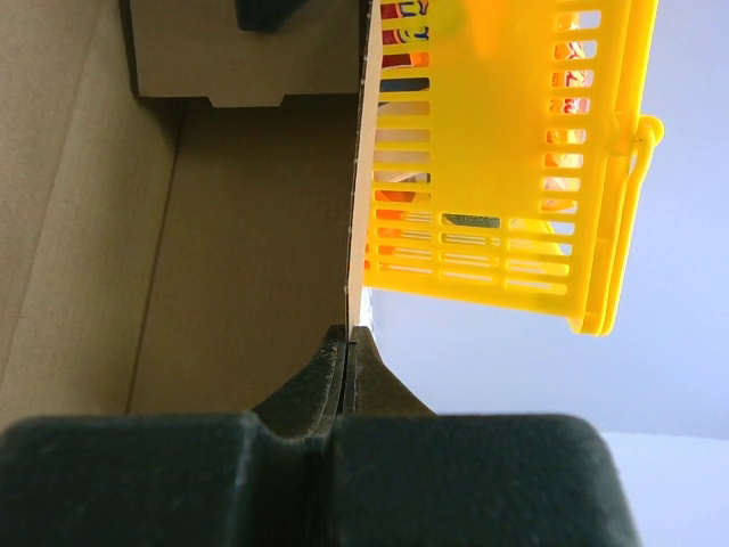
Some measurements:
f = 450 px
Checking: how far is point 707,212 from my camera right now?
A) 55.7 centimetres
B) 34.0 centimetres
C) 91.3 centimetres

A

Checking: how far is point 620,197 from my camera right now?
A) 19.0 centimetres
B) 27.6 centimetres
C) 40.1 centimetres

B

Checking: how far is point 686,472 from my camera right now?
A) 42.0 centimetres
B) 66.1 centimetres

B

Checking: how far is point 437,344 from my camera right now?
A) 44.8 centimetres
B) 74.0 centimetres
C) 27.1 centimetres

B

